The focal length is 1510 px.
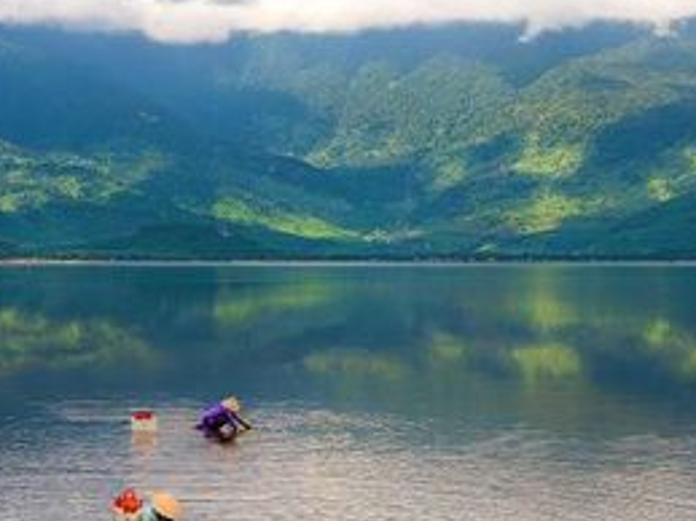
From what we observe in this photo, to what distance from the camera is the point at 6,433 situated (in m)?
62.9

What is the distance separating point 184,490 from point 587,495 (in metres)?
13.2

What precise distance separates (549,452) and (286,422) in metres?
14.3

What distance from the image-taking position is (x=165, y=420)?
7020 centimetres

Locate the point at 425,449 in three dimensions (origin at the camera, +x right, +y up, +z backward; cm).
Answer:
(308, -760, -6094)

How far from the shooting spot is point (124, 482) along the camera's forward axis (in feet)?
169

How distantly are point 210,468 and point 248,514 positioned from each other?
9515 mm

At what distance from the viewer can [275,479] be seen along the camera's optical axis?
173 ft

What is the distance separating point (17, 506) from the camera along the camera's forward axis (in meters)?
45.4

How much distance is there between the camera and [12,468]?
5295 centimetres

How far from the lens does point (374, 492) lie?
4985 cm

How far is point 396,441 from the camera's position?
63.4 m

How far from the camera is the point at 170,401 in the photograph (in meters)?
78.7

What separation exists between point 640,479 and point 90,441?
72.3 ft

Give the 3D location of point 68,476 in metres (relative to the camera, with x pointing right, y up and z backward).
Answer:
(-9.75, -7.59, -51.87)

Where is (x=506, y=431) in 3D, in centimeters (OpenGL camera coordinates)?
(692, -756, -6765)
